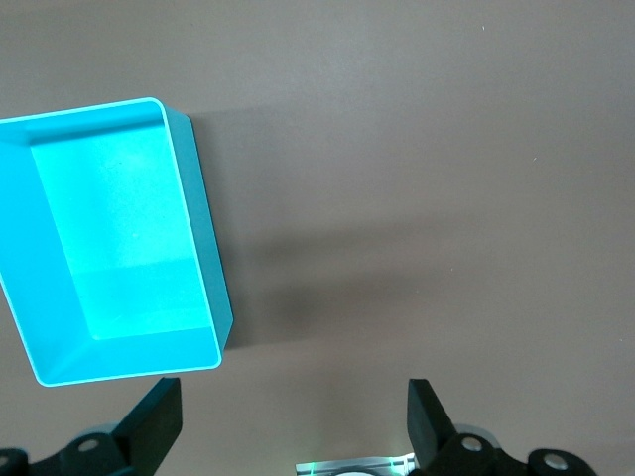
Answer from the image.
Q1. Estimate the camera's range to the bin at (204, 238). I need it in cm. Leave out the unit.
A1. 47.6

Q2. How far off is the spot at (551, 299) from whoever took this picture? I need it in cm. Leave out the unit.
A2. 54.6

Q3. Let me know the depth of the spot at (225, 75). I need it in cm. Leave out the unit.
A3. 48.1

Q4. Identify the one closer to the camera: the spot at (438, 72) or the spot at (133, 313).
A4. spot at (438, 72)

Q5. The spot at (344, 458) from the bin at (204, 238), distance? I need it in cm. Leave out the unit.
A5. 42.5

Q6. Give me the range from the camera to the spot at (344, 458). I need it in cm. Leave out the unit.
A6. 62.0

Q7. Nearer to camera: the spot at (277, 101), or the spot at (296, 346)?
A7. spot at (277, 101)

